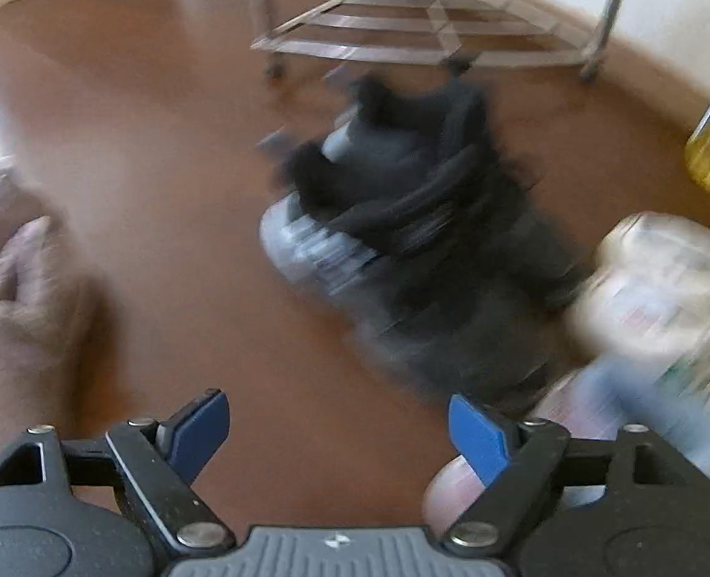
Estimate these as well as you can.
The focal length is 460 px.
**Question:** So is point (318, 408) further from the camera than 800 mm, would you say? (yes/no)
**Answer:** no

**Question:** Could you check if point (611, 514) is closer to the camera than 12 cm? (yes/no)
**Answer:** yes

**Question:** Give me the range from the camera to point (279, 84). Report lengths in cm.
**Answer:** Maybe 55.5 cm.

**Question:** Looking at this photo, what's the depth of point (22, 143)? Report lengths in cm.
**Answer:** 53.5 cm.

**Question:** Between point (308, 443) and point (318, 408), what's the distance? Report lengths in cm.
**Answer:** Somewhere around 3.0 cm.

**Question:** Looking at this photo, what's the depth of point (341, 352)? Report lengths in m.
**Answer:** Point (341, 352) sits about 0.387 m away.

